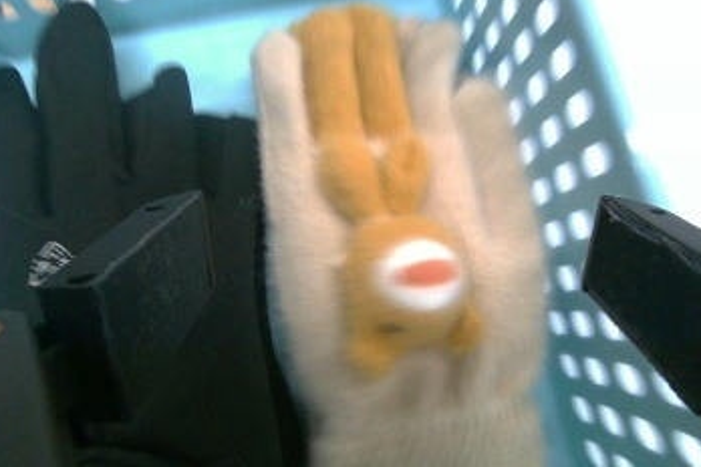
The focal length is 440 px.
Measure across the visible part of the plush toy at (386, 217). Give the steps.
True size ≈ 11.9 cm
Opposite edges: (336, 11), (418, 348)
Size in pixels = √((418 − 336)² + (348 − 11)²) = 347 px
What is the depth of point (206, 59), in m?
0.186
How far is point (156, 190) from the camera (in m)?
0.154
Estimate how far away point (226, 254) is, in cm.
15.2
